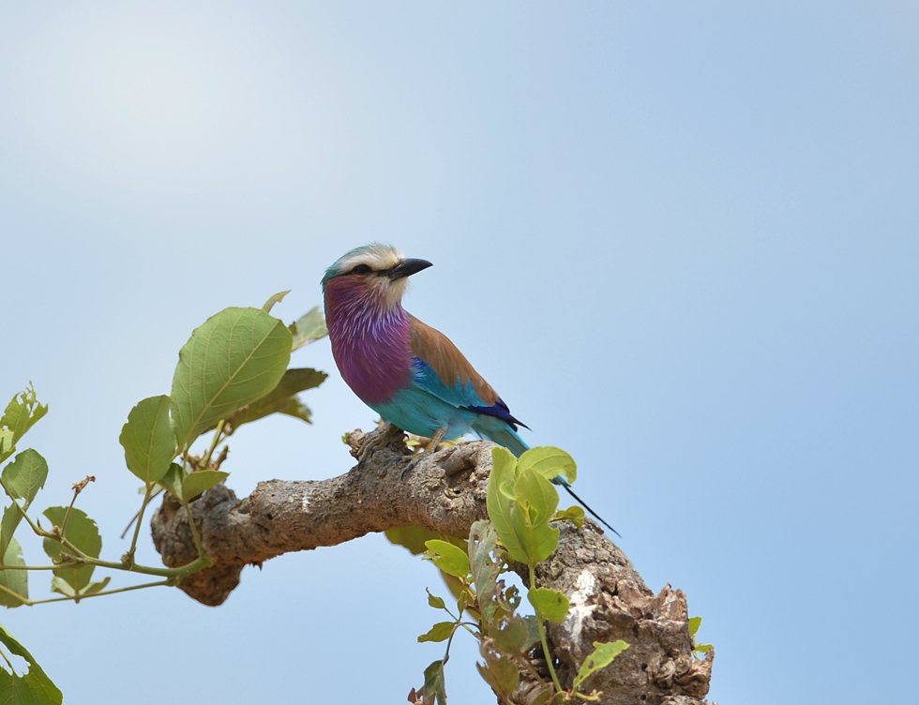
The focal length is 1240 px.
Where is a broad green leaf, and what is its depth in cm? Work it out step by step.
Pixel: (227, 368)
Opposite edges: (176, 440), (272, 318)
Size in pixels = sqrt((272 - 176)^2 + (440 - 318)^2) = 155 px
Real size ≈ 10.5 cm
Distance = focal length * real size / size in pixels = 1240 * 10.5 / 155 = 84.0 cm
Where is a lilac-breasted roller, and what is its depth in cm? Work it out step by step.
Pixel: (407, 355)
Opposite edges: (328, 268), (612, 530)
Size in pixels = sqrt((612 - 328)^2 + (530 - 268)^2) = 386 px
Real size ≈ 31.2 cm
Distance = focal length * real size / size in pixels = 1240 * 31.2 / 386 = 100.2 cm
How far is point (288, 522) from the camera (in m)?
1.027
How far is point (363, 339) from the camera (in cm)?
99.3
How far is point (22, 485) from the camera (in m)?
0.859
